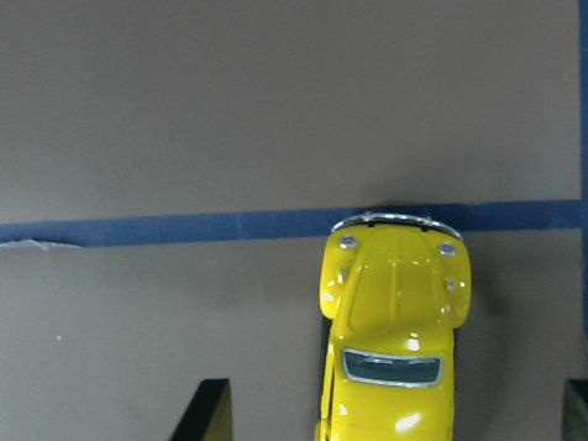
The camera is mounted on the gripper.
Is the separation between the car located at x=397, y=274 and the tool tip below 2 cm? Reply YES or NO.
NO
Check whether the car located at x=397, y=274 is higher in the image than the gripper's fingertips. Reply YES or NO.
YES
